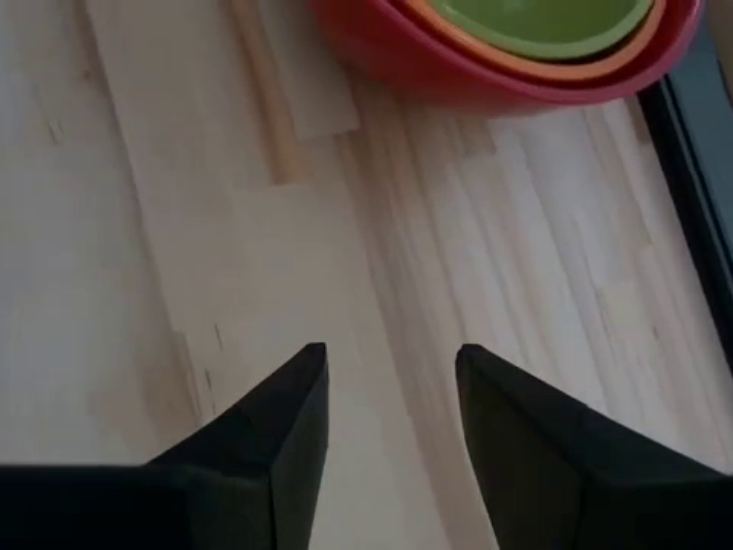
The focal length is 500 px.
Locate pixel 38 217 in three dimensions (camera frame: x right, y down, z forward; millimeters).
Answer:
(-159, -28, 231)

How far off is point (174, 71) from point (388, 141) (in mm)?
131

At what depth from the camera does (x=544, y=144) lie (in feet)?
1.197

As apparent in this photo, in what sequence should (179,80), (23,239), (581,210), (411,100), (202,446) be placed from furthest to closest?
(581,210) → (411,100) → (179,80) → (23,239) → (202,446)

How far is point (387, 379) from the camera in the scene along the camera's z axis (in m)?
0.288

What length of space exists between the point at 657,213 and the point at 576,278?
106 millimetres

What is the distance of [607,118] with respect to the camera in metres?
0.395

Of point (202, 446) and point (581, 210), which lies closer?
point (202, 446)

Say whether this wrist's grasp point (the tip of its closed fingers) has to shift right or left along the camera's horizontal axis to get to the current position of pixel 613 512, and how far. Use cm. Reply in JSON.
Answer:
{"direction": "right", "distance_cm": 2.2}

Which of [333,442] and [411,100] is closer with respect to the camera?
[333,442]

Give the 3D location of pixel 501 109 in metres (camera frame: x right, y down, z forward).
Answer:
(0.066, -0.081, 0.247)

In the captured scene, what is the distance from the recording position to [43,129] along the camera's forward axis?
0.239 metres

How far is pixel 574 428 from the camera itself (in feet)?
0.227

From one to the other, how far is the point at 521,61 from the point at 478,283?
0.453ft

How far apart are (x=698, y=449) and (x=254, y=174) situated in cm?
37.4

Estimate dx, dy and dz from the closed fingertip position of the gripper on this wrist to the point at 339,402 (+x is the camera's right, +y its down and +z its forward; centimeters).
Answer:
(-2.1, 5.2, 16.5)

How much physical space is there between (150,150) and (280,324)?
11.5 cm

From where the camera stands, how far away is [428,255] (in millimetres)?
312

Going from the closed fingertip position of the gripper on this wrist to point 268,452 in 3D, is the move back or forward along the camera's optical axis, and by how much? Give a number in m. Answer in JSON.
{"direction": "back", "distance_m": 0.049}

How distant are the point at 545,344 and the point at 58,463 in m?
0.288

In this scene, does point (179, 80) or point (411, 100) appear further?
point (411, 100)

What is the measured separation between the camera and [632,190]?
1.292 feet

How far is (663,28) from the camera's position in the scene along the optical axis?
0.892ft

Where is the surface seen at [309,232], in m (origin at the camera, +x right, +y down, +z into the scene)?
(-0.033, -0.024, 0.284)

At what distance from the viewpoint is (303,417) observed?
0.237 ft

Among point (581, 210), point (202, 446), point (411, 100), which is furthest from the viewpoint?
point (581, 210)

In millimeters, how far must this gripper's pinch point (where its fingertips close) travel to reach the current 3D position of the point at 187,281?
176
